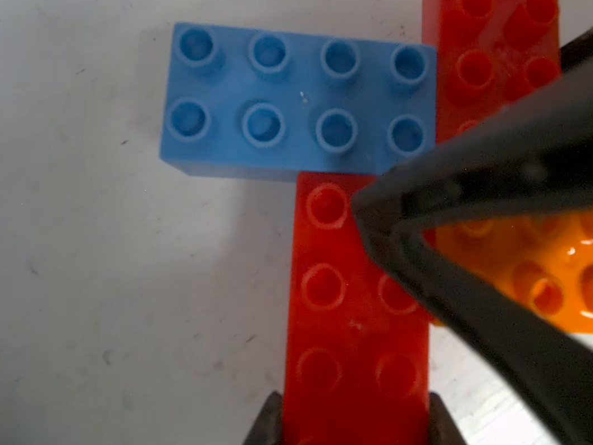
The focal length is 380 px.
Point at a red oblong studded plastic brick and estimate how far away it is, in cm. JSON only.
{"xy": [355, 401], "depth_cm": 8.2}
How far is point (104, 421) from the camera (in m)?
0.113
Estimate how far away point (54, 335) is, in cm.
11.5
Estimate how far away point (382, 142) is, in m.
0.088
